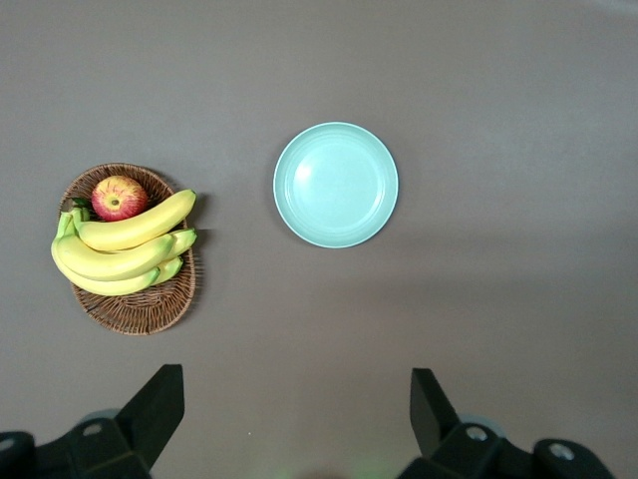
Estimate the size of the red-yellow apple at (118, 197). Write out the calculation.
Physical size ≈ 7.5 cm
Opposite edges: (92, 205), (143, 190)
Size in pixels = √((143 - 92)² + (205 - 190)²) = 53 px
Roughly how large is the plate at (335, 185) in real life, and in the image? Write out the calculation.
Physical size ≈ 19.9 cm
Opposite edges: (335, 122), (335, 247)
Size in pixels = 247 - 122 = 125 px
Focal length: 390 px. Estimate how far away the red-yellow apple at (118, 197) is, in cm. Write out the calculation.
Depth = focal length × physical size / size in pixels = 390 × 7.5 / 53 = 55.2 cm
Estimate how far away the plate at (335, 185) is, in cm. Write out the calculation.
Depth = focal length × physical size / size in pixels = 390 × 19.9 / 125 = 62.1 cm
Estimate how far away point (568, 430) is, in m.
0.707
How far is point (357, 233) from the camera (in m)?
0.637
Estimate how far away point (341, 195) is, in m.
0.637
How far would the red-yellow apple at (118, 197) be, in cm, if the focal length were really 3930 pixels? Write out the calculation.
Depth = focal length × physical size / size in pixels = 3930 × 7.5 / 53 = 556.1 cm
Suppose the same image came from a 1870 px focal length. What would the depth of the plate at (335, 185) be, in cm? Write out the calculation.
Depth = focal length × physical size / size in pixels = 1870 × 19.9 / 125 = 297.7 cm
